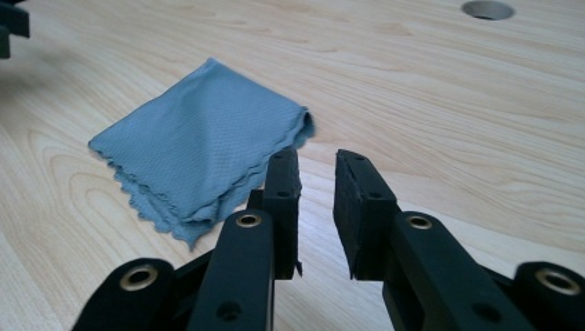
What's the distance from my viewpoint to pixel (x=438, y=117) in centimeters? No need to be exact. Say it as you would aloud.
Twenty-one centimetres
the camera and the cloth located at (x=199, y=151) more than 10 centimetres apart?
Yes
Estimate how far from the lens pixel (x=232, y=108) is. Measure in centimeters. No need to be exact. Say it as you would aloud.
Twenty-two centimetres
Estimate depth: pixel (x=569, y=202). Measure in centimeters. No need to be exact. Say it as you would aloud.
Sixteen centimetres
